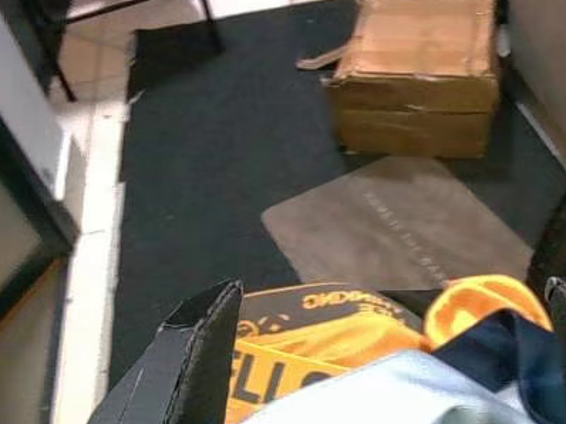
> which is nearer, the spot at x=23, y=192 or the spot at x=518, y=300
The nearer to the camera, of the spot at x=23, y=192 and the spot at x=518, y=300, is the spot at x=518, y=300.
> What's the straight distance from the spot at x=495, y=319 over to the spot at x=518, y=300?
The actual distance between the spot at x=495, y=319 and the spot at x=518, y=300 is close to 3.5 in.
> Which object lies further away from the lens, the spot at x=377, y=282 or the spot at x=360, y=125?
Between the spot at x=377, y=282 and the spot at x=360, y=125, the greater distance from the camera belongs to the spot at x=360, y=125.
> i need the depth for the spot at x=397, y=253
The spot at x=397, y=253 lies at roughly 36.2 in from the camera.
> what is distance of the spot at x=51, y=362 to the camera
From where the picture was taken, the spot at x=51, y=362 is about 35.7 in away.
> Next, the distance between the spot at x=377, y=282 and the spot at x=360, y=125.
The distance separating the spot at x=377, y=282 and the spot at x=360, y=125 is roughly 11.7 in.
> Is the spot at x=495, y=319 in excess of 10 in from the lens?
no
